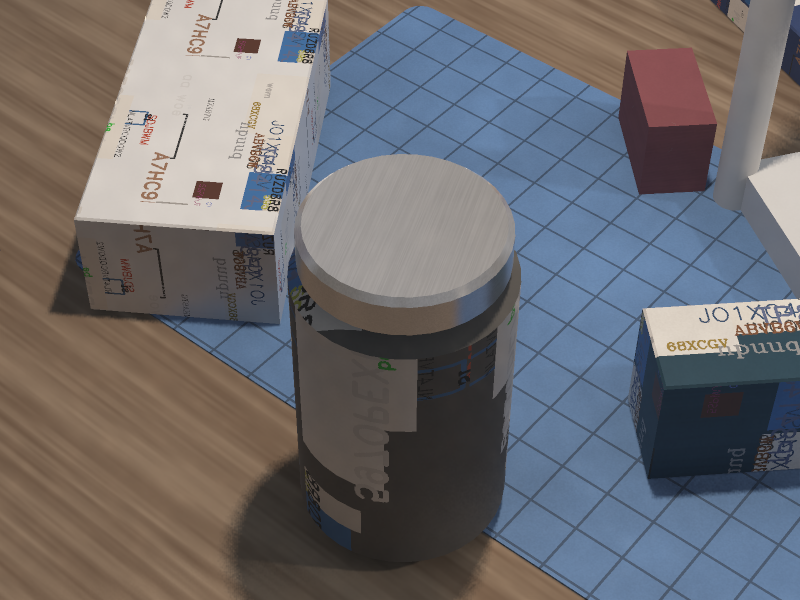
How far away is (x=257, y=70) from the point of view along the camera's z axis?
2.072 feet

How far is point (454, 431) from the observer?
48.1 cm

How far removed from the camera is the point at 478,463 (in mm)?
501

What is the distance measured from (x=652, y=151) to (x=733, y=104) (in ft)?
0.13

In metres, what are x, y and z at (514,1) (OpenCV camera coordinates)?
(0.052, -0.136, 0.744)

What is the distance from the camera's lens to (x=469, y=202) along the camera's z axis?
18.41 inches

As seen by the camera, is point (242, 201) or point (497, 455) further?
point (242, 201)

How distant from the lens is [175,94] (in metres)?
0.62

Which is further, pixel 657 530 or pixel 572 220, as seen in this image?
pixel 572 220

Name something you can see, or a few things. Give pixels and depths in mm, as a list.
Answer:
- block (666, 121): 630 mm
- jar (403, 354): 453 mm

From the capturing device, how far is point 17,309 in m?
0.61

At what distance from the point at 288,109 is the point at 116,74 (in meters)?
0.12

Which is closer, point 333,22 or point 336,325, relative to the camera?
point 336,325

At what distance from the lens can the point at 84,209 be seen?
0.58 m

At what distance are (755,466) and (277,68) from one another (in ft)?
0.78

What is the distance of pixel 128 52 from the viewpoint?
28.22 inches

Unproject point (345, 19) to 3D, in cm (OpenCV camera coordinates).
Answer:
(-2.5, -12.6, 73.4)

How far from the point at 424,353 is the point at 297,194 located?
183 millimetres
